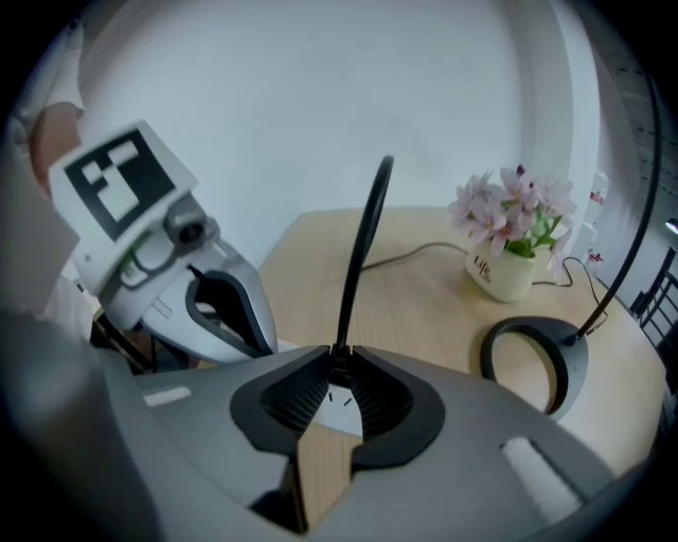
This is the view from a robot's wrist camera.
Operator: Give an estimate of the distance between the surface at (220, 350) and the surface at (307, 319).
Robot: 14.2 cm
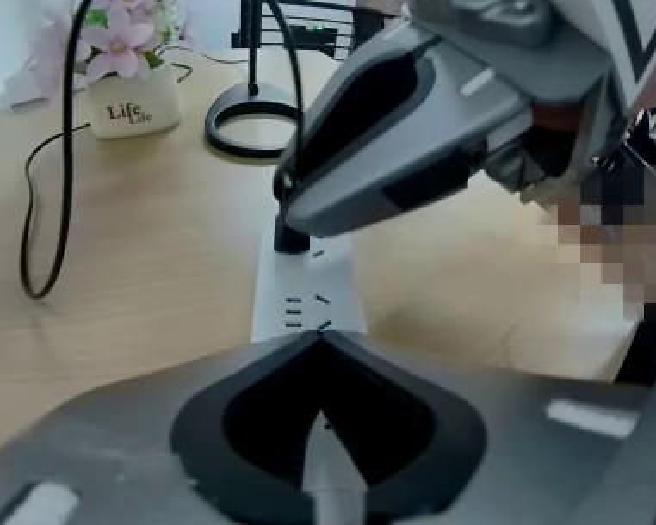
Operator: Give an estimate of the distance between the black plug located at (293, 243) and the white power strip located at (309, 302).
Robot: 3.8 cm
